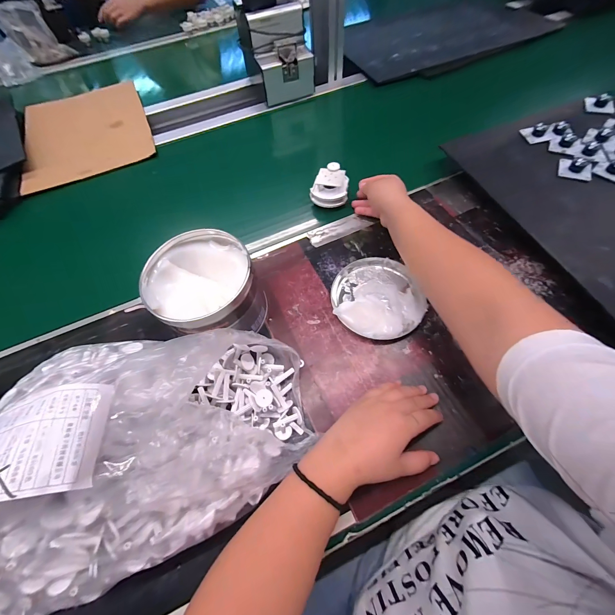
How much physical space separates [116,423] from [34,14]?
131.1 cm

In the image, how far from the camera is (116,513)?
0.226 m

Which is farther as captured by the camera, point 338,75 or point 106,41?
point 106,41

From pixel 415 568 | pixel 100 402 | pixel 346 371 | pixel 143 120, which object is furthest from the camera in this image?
pixel 143 120

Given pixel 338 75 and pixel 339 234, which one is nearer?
pixel 339 234

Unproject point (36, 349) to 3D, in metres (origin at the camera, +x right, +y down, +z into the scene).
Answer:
(-0.395, 0.061, 0.403)

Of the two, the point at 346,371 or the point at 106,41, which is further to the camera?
the point at 106,41

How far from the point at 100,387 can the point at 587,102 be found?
883 mm

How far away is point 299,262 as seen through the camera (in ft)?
1.438

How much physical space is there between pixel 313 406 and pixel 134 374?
19.6cm

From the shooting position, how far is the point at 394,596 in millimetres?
238

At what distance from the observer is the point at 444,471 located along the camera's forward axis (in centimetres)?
29.5

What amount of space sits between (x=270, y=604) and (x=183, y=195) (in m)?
0.778

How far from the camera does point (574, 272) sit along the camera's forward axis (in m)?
0.355

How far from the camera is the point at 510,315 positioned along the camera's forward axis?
25.7 centimetres

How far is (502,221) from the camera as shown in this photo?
440mm

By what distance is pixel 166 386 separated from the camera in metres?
0.242

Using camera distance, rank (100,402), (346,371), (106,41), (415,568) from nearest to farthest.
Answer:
(100,402), (415,568), (346,371), (106,41)

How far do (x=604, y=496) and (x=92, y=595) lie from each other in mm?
389

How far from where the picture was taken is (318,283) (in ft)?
1.372

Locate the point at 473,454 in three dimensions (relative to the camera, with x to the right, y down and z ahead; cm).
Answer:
(18.0, 15.9, 30.0)

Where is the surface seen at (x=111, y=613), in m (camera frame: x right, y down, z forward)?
(-0.187, 0.292, 0.264)

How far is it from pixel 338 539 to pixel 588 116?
815mm
